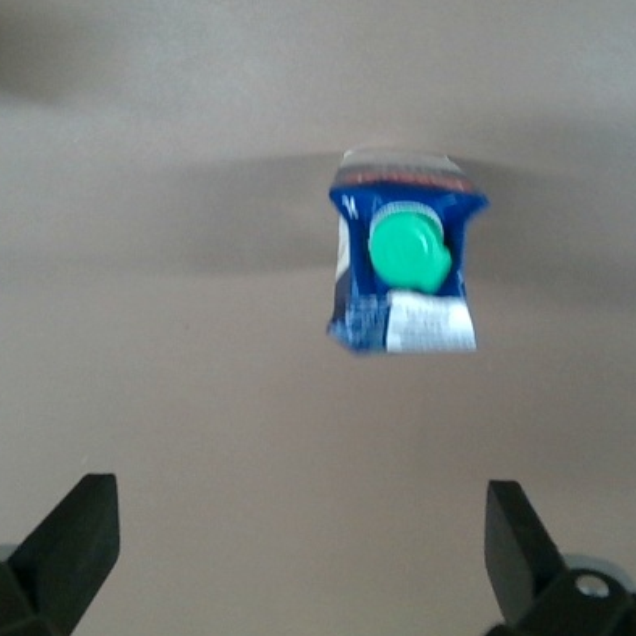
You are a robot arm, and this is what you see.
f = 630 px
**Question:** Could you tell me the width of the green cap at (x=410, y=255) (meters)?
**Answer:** 0.033 meters

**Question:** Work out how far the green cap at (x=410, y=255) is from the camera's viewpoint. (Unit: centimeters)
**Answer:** 26.2 centimeters

